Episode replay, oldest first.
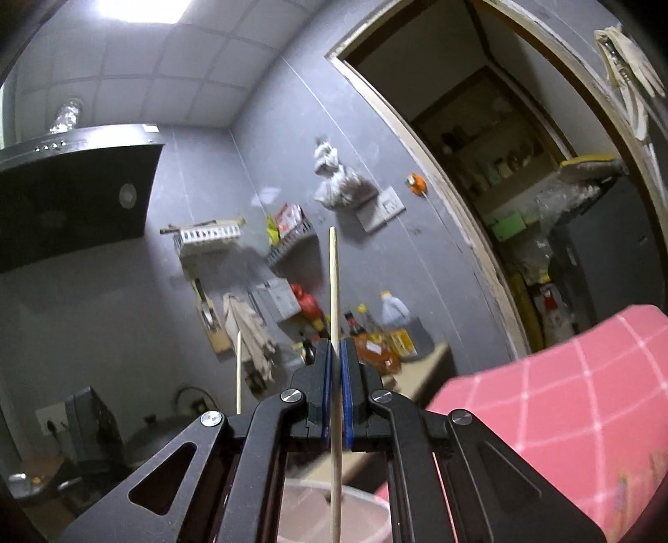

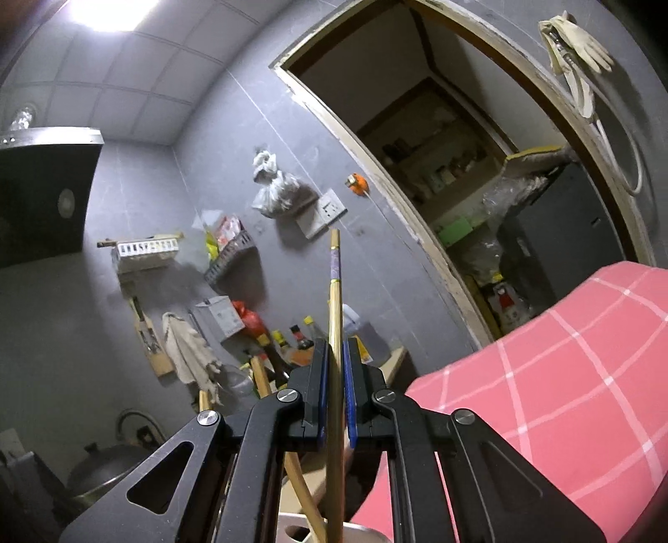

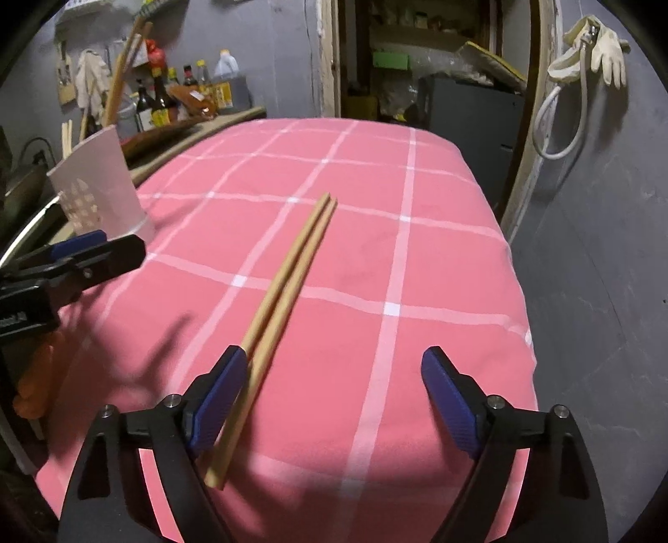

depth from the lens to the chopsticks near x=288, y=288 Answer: 16.0 centimeters
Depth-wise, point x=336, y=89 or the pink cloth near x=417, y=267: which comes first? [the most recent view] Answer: the pink cloth near x=417, y=267
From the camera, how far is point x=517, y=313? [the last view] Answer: 14.0 centimeters
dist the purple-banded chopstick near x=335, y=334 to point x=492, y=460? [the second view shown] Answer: 9.1 centimeters
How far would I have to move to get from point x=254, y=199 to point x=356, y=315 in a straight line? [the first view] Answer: 79.2 centimeters
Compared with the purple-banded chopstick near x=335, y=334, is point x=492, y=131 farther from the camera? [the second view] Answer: yes
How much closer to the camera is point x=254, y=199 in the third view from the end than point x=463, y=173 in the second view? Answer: 43.3 centimeters
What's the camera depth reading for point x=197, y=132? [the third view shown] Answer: 55.4 centimeters
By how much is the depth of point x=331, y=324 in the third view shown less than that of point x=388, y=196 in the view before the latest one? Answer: 59.3 centimeters
